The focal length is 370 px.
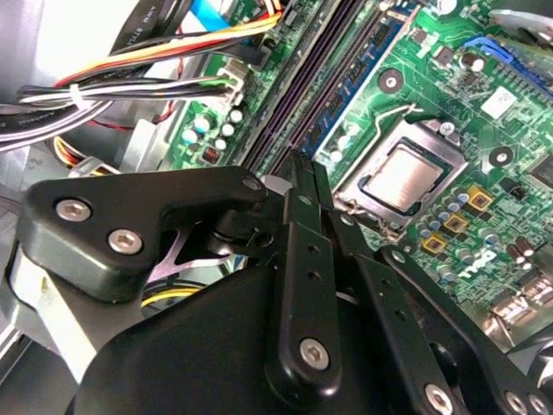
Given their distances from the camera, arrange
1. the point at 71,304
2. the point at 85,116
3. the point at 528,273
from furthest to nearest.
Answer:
the point at 528,273, the point at 85,116, the point at 71,304

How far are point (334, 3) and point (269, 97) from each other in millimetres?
50

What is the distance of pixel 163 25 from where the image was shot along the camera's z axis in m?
0.13

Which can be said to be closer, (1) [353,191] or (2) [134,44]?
(2) [134,44]

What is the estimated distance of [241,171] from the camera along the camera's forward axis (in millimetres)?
124

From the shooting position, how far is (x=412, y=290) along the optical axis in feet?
0.37

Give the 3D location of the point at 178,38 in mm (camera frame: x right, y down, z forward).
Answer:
(-34, -59, 126)

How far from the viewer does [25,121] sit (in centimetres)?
13.6

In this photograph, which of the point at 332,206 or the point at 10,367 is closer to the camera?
the point at 332,206

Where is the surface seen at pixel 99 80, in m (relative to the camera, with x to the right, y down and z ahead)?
(-0.065, -0.047, 0.133)

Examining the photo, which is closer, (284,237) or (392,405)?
(392,405)

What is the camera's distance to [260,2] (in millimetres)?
131

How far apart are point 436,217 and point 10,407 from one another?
9.89 inches

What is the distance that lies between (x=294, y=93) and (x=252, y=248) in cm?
9.5

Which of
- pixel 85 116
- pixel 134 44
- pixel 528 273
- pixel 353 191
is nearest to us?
pixel 134 44

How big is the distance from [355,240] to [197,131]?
11.0cm

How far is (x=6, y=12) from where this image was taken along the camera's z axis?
0.609 ft

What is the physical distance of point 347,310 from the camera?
0.09 meters

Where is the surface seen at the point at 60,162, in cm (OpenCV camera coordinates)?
(-10.6, -2.2, 17.9)

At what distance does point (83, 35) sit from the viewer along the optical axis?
0.19 metres

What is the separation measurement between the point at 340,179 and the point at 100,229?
5.92 inches

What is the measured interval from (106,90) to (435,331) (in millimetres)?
136

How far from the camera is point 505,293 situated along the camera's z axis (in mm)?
246
